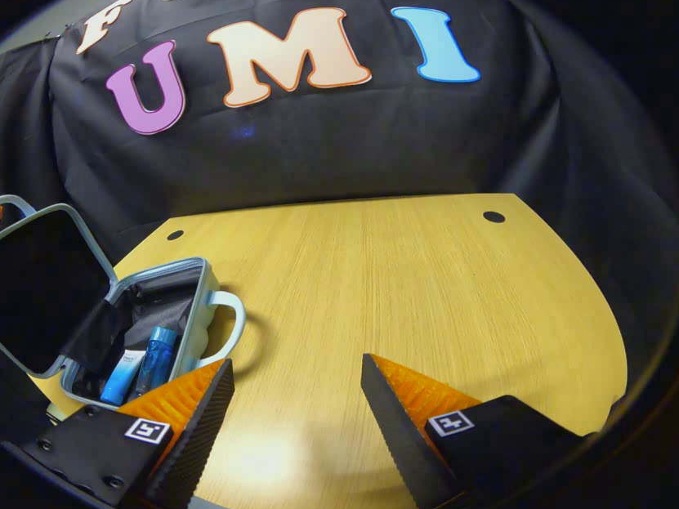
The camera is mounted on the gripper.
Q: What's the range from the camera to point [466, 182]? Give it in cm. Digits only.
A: 66.4
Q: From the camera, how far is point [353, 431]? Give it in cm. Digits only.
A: 22.8
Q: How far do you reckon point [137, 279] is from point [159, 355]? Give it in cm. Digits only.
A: 22.5
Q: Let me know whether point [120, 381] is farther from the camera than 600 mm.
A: no
